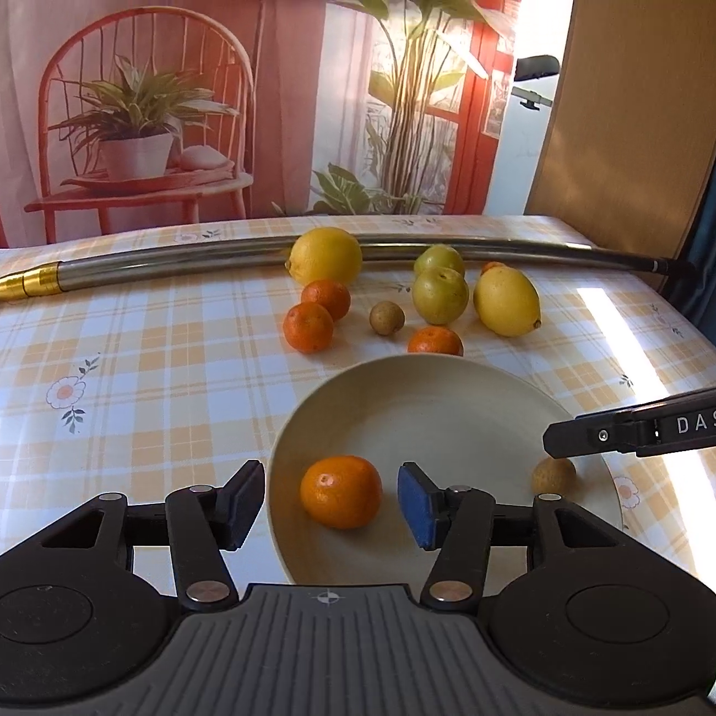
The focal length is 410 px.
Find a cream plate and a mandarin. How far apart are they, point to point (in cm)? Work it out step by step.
Cream plate: pixel (447, 386), depth ~ 26.5 cm
Mandarin: pixel (341, 492), depth ~ 18.0 cm
Gap across the image ~ 8.5 cm
Depth gap = 26.5 - 18.0 = 8.5 cm
Total distance = sqrt(gap across the image**2 + depth gap**2) = sqrt(8.5**2 + 8.5**2) = 12.0 cm
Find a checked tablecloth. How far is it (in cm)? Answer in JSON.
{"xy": [117, 358], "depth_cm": 27.5}
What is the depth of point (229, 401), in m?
0.258
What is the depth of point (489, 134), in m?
0.699
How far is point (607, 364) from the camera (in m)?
0.320
